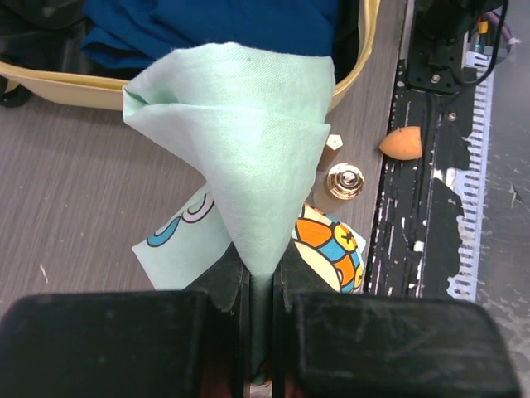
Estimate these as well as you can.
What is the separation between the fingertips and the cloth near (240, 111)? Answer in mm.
about 78 mm

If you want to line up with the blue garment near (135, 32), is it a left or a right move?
left

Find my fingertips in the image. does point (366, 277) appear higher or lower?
lower

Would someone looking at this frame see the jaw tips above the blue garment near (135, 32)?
no

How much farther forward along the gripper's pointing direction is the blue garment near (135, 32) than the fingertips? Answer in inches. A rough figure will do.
about 12 in

